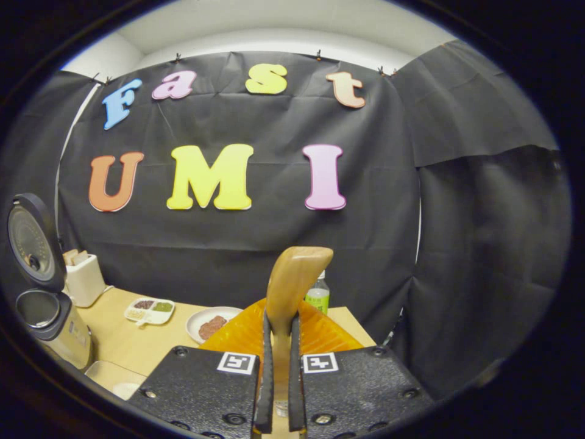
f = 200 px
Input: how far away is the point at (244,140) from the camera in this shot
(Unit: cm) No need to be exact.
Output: 71cm.
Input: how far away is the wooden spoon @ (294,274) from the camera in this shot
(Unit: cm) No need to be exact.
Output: 10cm.
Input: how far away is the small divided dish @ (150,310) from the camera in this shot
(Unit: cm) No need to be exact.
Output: 42cm.
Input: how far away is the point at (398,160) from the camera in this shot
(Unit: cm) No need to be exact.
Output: 74cm.
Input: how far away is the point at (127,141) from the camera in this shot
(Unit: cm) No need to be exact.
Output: 57cm.
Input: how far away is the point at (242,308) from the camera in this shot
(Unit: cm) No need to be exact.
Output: 73cm.
